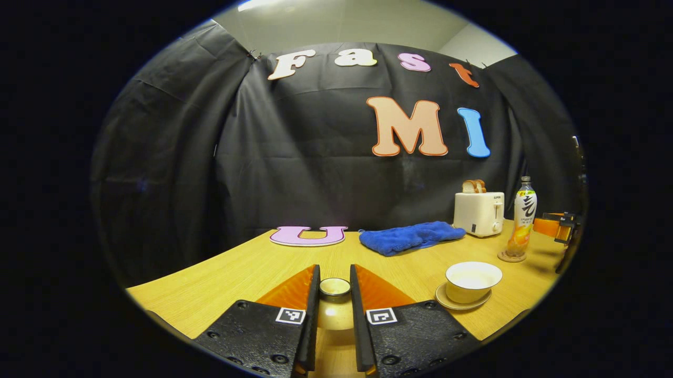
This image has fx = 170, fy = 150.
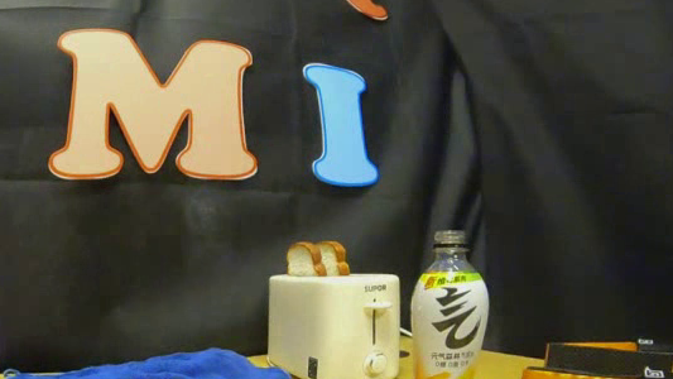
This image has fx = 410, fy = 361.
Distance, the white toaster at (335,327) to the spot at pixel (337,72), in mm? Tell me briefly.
About 674 millimetres, straight-line.

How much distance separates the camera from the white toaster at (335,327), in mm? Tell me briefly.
Maybe 504 millimetres.

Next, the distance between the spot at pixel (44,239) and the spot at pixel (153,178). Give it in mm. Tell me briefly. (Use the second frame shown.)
They're about 227 millimetres apart.

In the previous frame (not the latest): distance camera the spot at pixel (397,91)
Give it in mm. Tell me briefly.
Roughly 673 millimetres from the viewpoint.

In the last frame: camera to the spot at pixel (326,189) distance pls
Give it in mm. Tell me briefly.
The depth is 859 millimetres.

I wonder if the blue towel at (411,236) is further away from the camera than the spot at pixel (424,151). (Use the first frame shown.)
No

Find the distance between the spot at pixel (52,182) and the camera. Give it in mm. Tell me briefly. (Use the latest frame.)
The depth is 555 millimetres.

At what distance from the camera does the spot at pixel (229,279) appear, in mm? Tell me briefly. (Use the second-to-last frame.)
Close to 233 millimetres.

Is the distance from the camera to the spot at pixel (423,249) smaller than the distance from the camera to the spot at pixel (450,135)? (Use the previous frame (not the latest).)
Yes

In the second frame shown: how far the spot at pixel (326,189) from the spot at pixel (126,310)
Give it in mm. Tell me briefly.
Around 490 millimetres, point to point.

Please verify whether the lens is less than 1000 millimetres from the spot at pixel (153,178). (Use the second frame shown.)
Yes

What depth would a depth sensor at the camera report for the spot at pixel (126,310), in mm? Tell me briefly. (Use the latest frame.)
605 millimetres, roughly.

